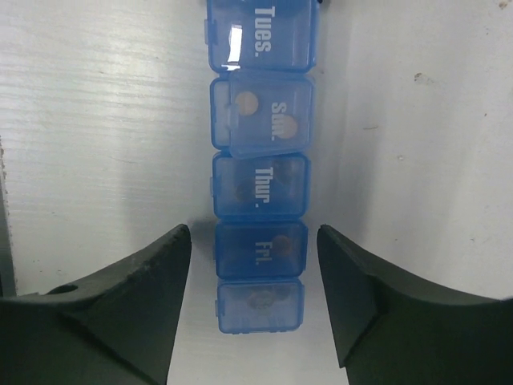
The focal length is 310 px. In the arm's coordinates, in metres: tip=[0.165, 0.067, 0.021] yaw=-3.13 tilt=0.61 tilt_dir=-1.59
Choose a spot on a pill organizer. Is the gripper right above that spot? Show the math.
Pill organizer: at (250, 306)
Where the gripper would land: (254, 231)
Offset right in the image: about -0.002 m
Offset up in the image: about -0.029 m
Image right, in the arm's axes = (cos(yaw), sin(yaw)) = (cos(-3.13), sin(-3.13)) = (-1.000, -0.012)
Image up, in the arm's axes = (-sin(yaw), cos(yaw)) = (0.012, -1.000)
Move = offset right * image right + offset up * image up = -0.002 * (-1.000, -0.012) + (-0.029) * (0.012, -1.000) = (0.002, 0.029) m
Goal = tip + move = (0.165, 0.067) + (0.002, 0.029) = (0.167, 0.096) m
Distance to move = sqrt(0.002^2 + 0.029^2) = 0.029 m
Lined up (within 0.02 m)? 0.029 >= 0.02, so no
